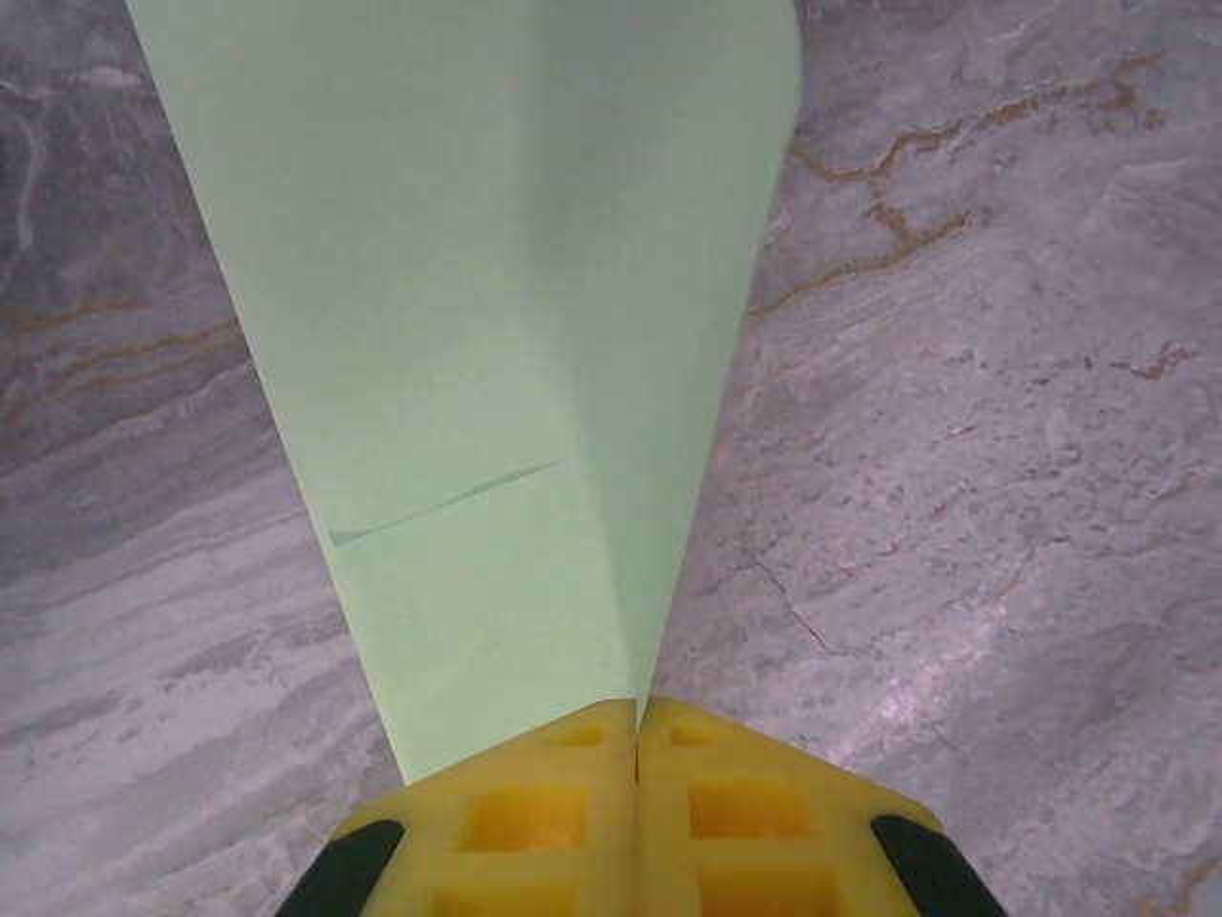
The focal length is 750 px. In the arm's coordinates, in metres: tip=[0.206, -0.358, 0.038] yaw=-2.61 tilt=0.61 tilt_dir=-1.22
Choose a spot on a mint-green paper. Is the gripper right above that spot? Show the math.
Mint-green paper: at (485, 211)
Going straight down, the gripper lands at: (614, 711)
Offset right in the picture ≈ -0.021 m
Offset up in the picture ≈ 0.077 m
Picture right, in the arm's axes = (cos(yaw), sin(yaw)) = (cos(-2.61), sin(-2.61)) = (-0.862, -0.507)
Picture up, in the arm's axes = (-sin(yaw), cos(yaw)) = (0.507, -0.862)
Move = offset right · picture right + offset up · picture up = -0.021 · (-0.862, -0.507) + 0.077 · (0.507, -0.862) = (0.057, -0.056) m
Target = tip + move = (0.206, -0.358) + (0.057, -0.056) = (0.263, -0.414) m
Length of the move = √(0.057² + (-0.056)²) = 0.080 m
Lined up (within 0.02 m)? 0.080 ≥ 0.02, so no
